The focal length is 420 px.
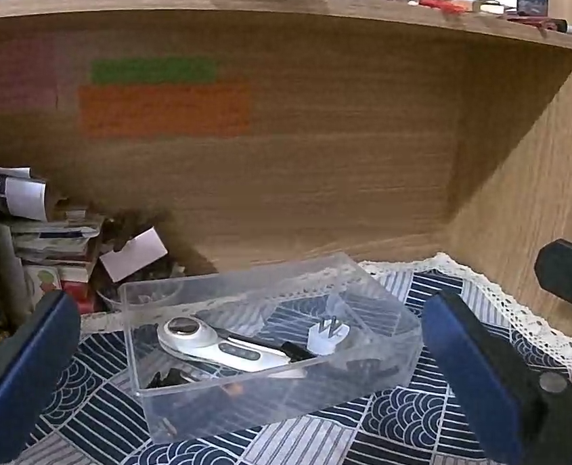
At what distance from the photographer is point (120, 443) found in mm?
298

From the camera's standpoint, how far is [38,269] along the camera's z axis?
36.5 cm

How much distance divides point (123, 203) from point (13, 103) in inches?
7.27

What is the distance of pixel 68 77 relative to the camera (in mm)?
400

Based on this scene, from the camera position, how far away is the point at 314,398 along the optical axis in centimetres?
34.6

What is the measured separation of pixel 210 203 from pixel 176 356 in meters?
0.203

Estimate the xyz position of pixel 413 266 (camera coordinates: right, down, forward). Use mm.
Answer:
(188, 53, 593)

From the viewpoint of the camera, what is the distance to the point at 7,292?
34.0 cm

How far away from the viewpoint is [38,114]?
0.405 m

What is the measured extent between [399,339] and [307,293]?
19.5 centimetres

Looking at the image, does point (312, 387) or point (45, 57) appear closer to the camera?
point (312, 387)

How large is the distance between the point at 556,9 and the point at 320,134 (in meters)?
0.344

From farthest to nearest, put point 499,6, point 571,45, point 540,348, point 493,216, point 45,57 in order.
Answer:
point 493,216
point 540,348
point 45,57
point 571,45
point 499,6

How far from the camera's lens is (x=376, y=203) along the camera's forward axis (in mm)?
588

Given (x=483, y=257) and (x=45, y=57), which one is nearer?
(x=45, y=57)

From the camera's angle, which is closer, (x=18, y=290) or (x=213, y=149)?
(x=18, y=290)

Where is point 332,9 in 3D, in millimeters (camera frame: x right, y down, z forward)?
(34, -150, 253)

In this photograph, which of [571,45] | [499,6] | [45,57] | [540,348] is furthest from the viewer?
[540,348]

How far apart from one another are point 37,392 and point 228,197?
0.452 m

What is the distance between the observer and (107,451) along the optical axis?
0.288 meters

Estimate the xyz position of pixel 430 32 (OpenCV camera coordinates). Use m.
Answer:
(0.136, -0.177, 0.331)

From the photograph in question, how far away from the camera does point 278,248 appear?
1.877 feet

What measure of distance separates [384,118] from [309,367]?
0.356 metres
